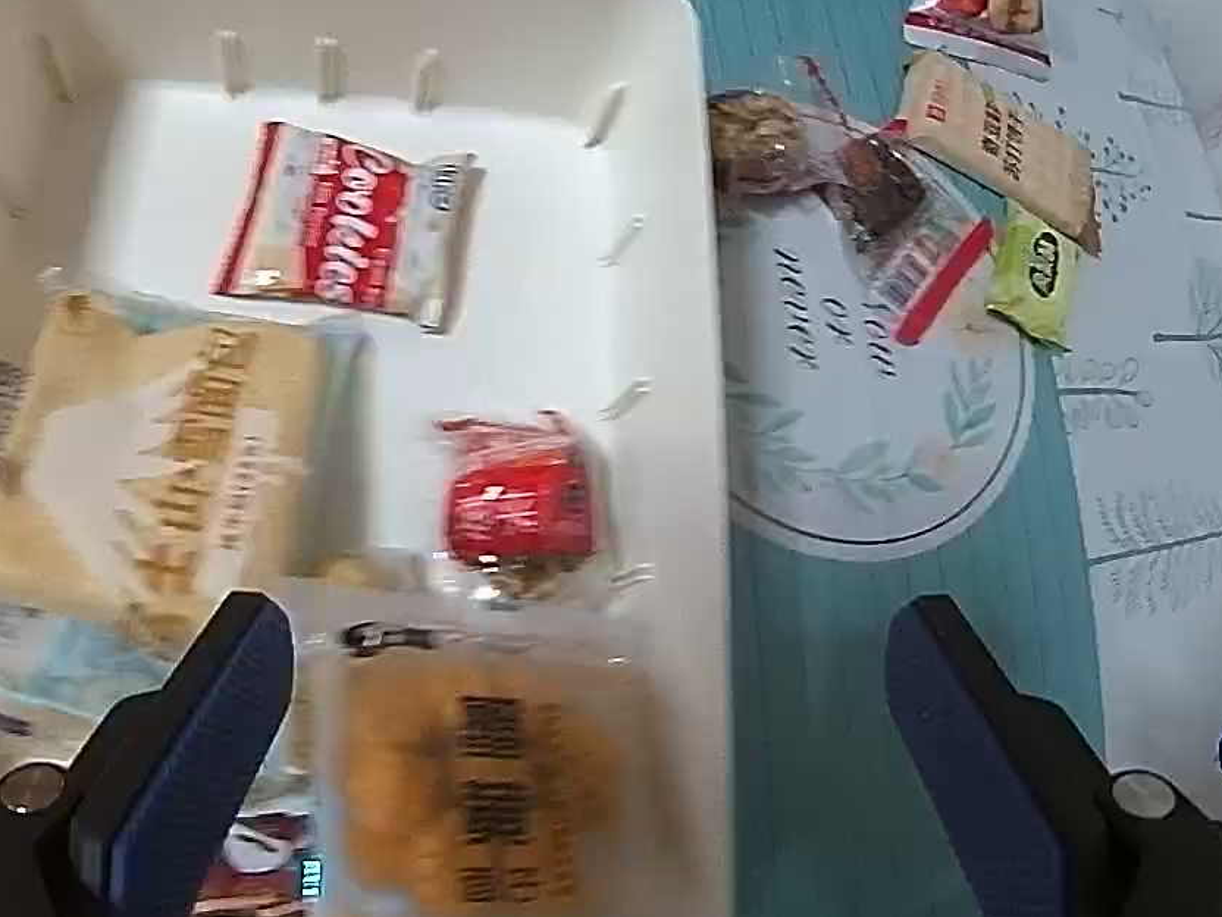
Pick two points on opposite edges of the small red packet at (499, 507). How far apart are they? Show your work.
Physical size ~ 4.8 cm
Endpoints: (443, 511), (600, 502)
Apparent size = sqrt((600 - 443)**2 + (511 - 502)**2) = 157 px
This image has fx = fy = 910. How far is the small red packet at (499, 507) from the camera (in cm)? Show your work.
Distance = focal length * physical size / apparent size = 910 * 4.8 / 157 = 27.8 cm
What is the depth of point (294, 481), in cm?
25.2
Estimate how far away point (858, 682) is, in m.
0.313
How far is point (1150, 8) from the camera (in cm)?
52.9
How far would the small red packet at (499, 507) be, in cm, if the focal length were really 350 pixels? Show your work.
Distance = focal length * physical size / apparent size = 350 * 4.8 / 157 = 10.7 cm
